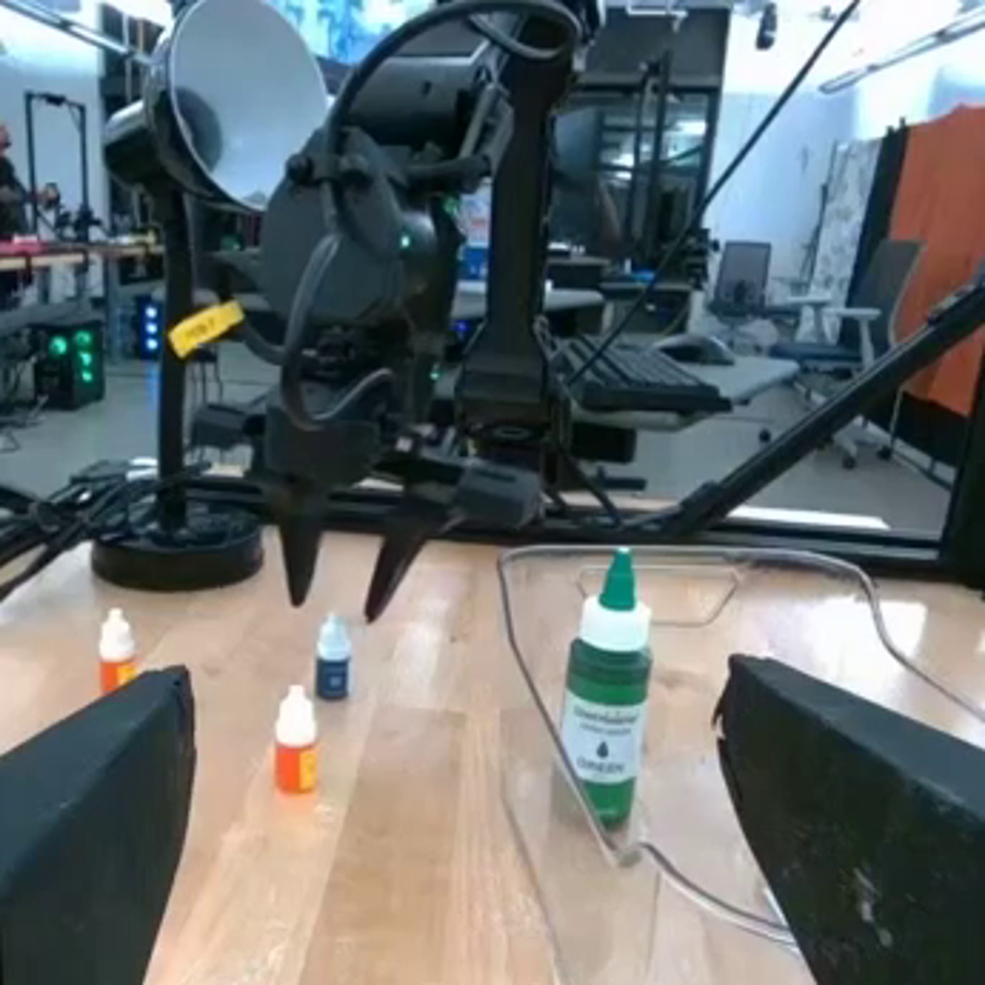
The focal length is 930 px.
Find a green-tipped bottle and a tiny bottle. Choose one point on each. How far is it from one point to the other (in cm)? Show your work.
Green-tipped bottle: pixel (606, 660), depth ≈ 38.7 cm
Tiny bottle: pixel (295, 729), depth ≈ 42.9 cm
Gap across the image ≈ 13.9 cm
Depth gap = 42.9 - 38.7 = 4.2 cm
Distance = √(gap across the image² + depth gap²) = √(13.9² + 4.2²) = 14.5 cm
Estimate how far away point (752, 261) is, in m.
4.03
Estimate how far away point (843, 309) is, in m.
4.11
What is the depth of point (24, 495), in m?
0.71
